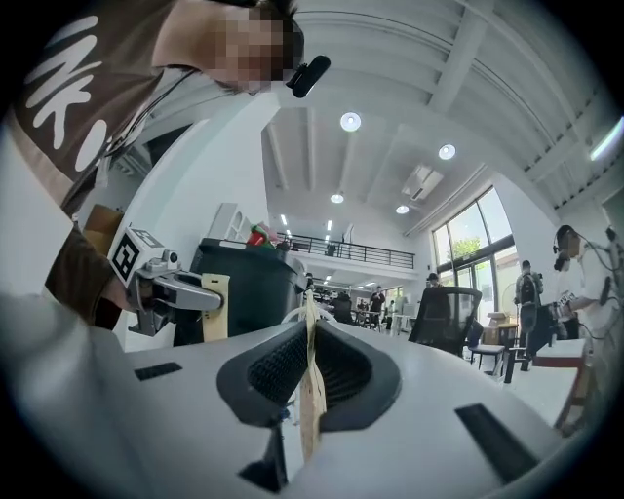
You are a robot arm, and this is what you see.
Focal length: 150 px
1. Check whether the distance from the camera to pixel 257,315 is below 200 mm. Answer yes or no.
No.
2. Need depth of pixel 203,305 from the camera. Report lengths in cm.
Approximately 18.0 cm.
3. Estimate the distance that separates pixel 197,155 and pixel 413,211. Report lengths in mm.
Approximately 8019 mm.
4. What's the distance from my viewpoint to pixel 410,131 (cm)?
Approximately 330.5 cm.
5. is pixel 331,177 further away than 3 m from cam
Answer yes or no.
Yes.
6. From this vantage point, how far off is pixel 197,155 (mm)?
Approximately 462 mm.
